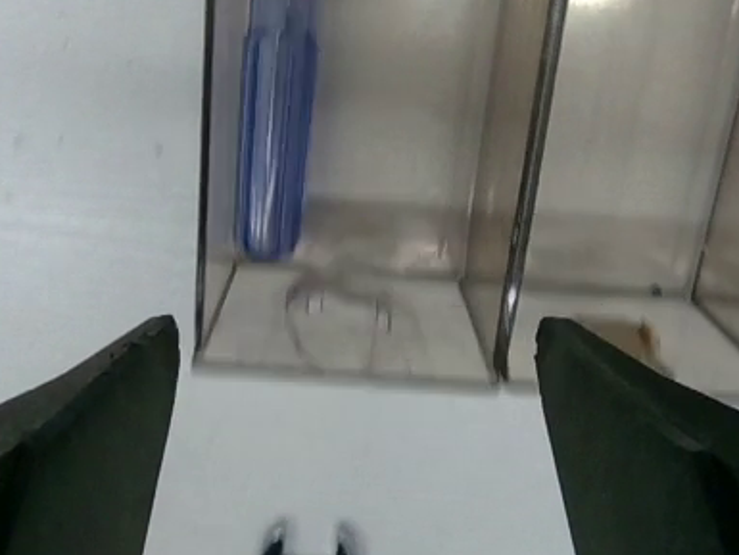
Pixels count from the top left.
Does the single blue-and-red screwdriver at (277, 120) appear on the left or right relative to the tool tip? Left.
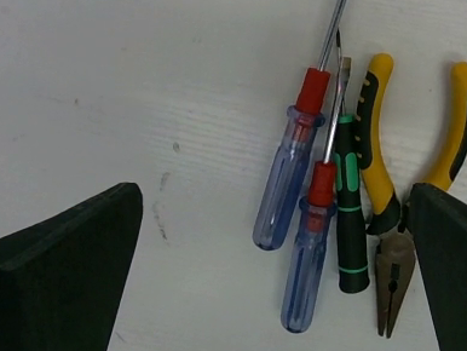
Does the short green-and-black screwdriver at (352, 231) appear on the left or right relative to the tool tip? Right.
